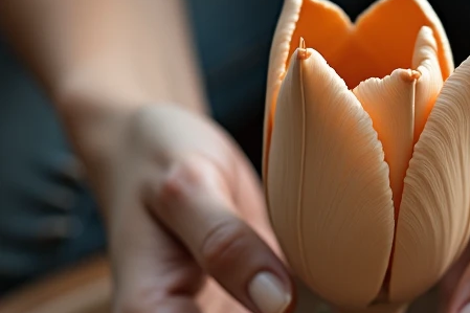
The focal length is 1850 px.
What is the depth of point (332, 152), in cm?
53.0
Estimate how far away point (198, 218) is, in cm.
60.2
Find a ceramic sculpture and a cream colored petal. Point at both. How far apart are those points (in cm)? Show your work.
Ceramic sculpture: pixel (370, 199), depth ≈ 53.6 cm
Cream colored petal: pixel (328, 186), depth ≈ 53.7 cm
Offset in the image plane ≈ 1.3 cm
Depth offset = 53.7 − 53.6 = 0.1 cm
Straight-line distance = √(offset in the image plane² + depth offset²) = √(1.3² + 0.1²) = 1.3 cm
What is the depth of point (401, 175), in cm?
54.4
